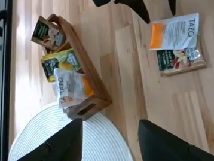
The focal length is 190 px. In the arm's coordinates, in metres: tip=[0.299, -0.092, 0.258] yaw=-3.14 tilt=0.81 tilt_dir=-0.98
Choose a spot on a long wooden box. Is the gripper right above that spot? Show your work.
Long wooden box: at (82, 76)
Going straight down, the gripper lands at: (180, 146)
Offset right in the picture ≈ -0.162 m
Offset up in the picture ≈ 0.140 m
Picture right, in the arm's axes = (cos(yaw), sin(yaw)) = (cos(-3.14), sin(-3.14)) = (-1.000, -0.002)
Picture up, in the arm's axes = (-sin(yaw), cos(yaw)) = (0.002, -1.000)
Move = offset right × picture right + offset up × picture up = -0.162 × (-1.000, -0.002) + 0.140 × (0.002, -1.000) = (0.162, -0.140) m
New position = tip + move = (0.299, -0.092) + (0.162, -0.140) = (0.461, -0.232) m
Length of the move = √(0.162² + (-0.140)²) = 0.214 m
Lined up (within 0.02 m)? 0.214 ≥ 0.02, so no
